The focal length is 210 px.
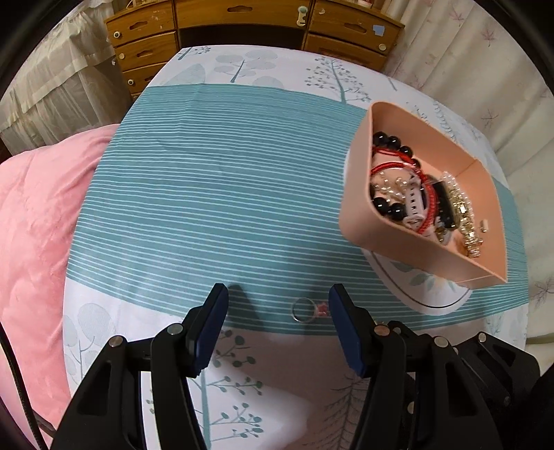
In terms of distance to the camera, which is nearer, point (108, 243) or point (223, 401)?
point (223, 401)

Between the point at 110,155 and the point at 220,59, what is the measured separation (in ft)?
0.63

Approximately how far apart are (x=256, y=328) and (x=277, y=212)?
0.261ft

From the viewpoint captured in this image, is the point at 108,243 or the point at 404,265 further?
the point at 404,265

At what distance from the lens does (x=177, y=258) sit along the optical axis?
131 mm

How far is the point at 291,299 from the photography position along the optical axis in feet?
0.43

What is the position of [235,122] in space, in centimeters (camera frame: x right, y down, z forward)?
(-3.6, -10.1, 17.1)

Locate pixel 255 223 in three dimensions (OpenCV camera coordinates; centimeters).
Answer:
(-1.4, -0.8, 14.5)

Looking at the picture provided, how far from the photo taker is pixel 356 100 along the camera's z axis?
0.668 ft

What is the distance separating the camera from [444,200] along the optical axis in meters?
0.14

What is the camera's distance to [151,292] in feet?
0.40

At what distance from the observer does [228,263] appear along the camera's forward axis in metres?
0.14

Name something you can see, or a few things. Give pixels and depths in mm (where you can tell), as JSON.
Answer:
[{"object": "pink quilt", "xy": [31, 225]}, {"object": "pink open box", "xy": [360, 221], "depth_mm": 121}, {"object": "wooden dresser", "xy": [242, 24]}, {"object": "thin silver ring", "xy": [303, 310]}]

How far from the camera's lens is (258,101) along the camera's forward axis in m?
0.18

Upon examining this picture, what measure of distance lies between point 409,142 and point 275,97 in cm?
14.6

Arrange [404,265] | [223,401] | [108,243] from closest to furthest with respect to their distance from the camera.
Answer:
[223,401], [108,243], [404,265]

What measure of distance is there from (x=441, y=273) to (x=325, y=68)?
0.29 m

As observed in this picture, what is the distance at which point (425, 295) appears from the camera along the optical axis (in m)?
0.14
